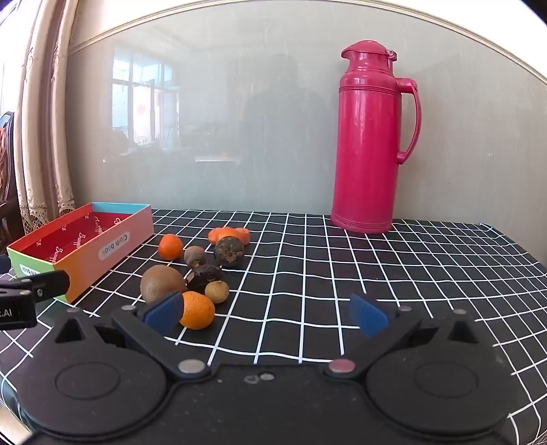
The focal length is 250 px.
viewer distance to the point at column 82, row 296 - 10.2 inches
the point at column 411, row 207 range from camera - 22.2 inches
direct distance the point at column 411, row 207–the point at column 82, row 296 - 27.2 inches
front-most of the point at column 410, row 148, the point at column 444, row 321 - The point at column 444, row 321
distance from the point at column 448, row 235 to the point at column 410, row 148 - 8.6 inches
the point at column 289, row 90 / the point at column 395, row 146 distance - 10.3 inches
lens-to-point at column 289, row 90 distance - 20.0 inches
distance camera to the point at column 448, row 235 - 18.2 inches
